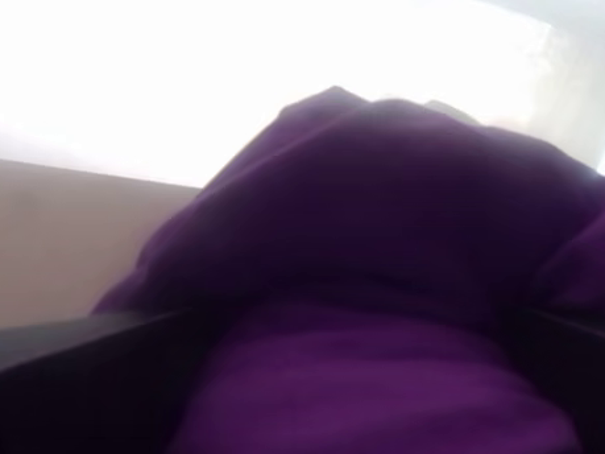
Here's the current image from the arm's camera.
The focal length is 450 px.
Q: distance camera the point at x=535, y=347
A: 8.0 cm
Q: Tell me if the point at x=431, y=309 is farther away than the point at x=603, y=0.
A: no
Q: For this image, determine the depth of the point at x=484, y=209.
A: 8.8 cm
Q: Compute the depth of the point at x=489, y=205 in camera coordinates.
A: 8.8 cm
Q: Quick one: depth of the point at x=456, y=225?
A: 8.9 cm
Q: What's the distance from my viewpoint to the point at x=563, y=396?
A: 7.0 cm
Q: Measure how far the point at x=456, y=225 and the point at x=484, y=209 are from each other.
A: 0.7 cm
